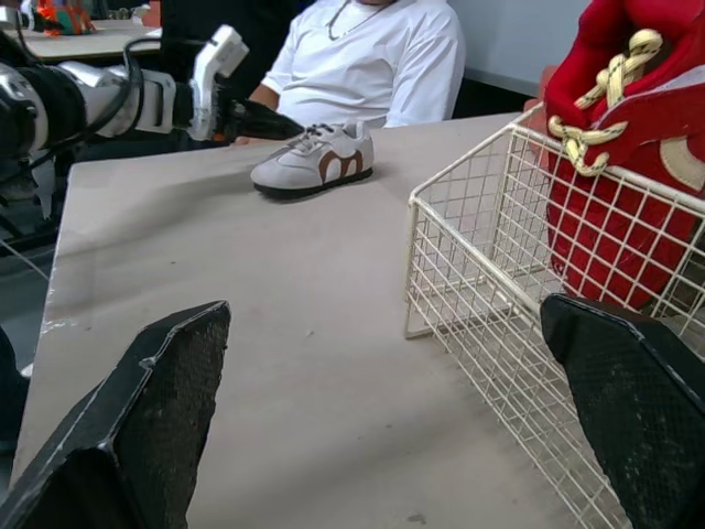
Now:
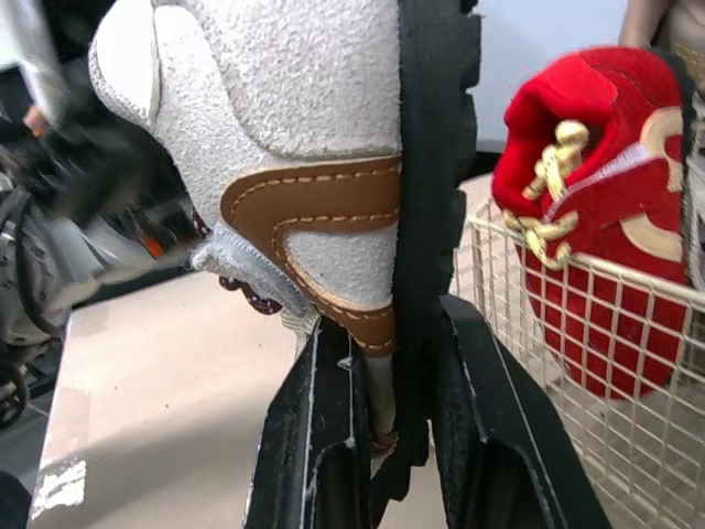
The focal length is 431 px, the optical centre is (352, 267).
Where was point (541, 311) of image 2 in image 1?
[559, 219]
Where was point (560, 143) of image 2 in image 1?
[630, 53]
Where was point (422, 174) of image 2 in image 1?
moved
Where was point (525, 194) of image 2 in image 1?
[578, 103]
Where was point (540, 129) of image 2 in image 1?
[613, 38]
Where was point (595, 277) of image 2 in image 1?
[623, 188]
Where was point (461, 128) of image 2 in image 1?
moved
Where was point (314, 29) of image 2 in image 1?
out of view
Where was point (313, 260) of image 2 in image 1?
moved
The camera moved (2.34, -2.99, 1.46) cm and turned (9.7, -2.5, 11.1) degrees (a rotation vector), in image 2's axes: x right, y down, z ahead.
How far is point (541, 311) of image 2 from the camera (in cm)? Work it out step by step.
In image 1: (559, 219)
Lens distortion: small
Without the rotation = (559, 219) rotated by (-9.7, 2.5, -11.1) degrees = (574, 250)
Shift in y = 250 - 311 = -61 px
Pixels from centre = 250 - 267 = -17 px
Depth = (focal length * move down - pixels from centre * move ahead) / shift = (431 * (-2.99) - (-17) * 1.46) / (-61) = (-1288.69 - (-24.82)) / (-61) = -1263.87 / (-61) = 20.7 cm
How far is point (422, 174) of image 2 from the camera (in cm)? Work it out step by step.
In image 1: it moved, so can't triangulate
Depth by eye ≈ 6.1 cm
